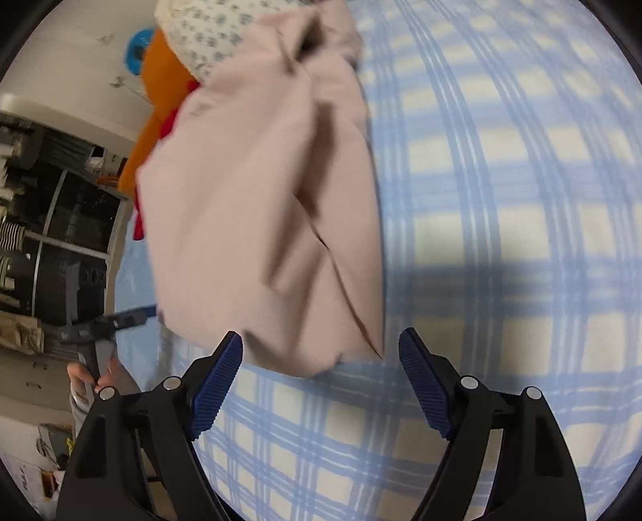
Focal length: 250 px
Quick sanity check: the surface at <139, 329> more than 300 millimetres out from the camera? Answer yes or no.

Yes.

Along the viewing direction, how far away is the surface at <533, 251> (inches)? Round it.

4 inches.

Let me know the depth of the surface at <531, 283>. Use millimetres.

95 millimetres.

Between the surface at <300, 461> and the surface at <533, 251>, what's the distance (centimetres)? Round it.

21 centimetres.

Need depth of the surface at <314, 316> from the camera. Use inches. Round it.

6 inches.

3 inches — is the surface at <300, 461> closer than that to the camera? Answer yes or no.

No.

